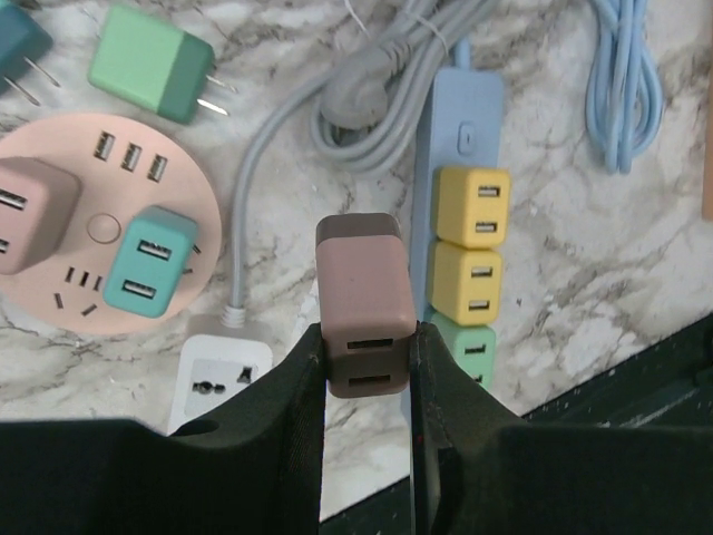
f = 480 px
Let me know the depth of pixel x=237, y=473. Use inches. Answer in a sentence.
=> Pixel x=237, y=473 lies at roughly 2.1 inches from the camera.
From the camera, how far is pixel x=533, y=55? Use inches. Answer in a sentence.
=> The depth of pixel x=533, y=55 is 11.9 inches.
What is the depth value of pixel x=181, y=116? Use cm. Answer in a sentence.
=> Relative to the camera, pixel x=181, y=116 sits at a depth of 24.2 centimetres.
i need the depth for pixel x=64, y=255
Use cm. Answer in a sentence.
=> From the lens, pixel x=64, y=255 is about 24.0 centimetres away.
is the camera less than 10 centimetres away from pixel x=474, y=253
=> no
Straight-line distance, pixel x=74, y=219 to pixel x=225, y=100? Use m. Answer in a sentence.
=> The straight-line distance between pixel x=74, y=219 and pixel x=225, y=100 is 0.097 metres.
